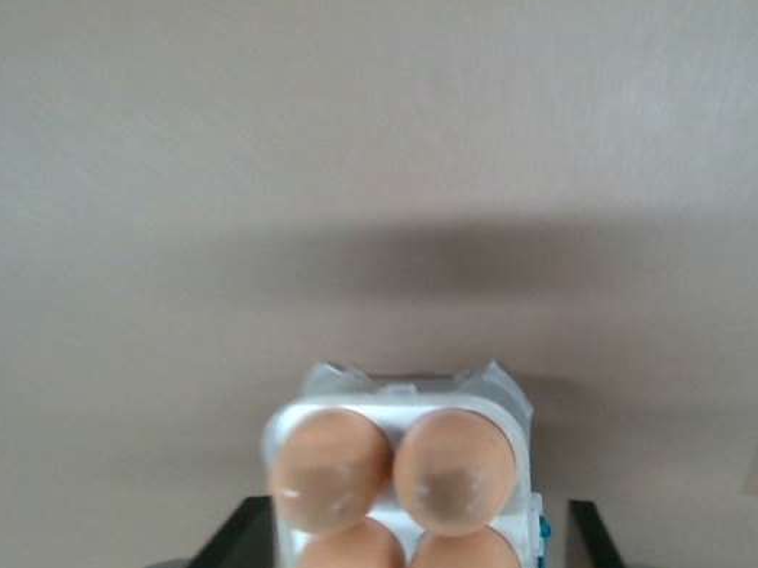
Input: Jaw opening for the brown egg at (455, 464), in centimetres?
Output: 4.1 centimetres.
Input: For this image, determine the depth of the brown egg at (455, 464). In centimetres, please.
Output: 18.4 centimetres.
